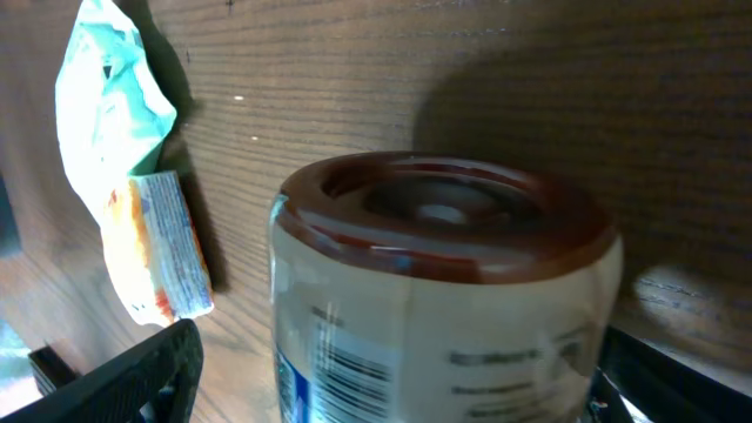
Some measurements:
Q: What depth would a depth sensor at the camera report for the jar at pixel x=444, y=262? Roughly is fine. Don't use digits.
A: Six centimetres.
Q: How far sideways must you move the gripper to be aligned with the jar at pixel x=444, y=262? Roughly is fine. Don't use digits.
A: Right by one centimetre.
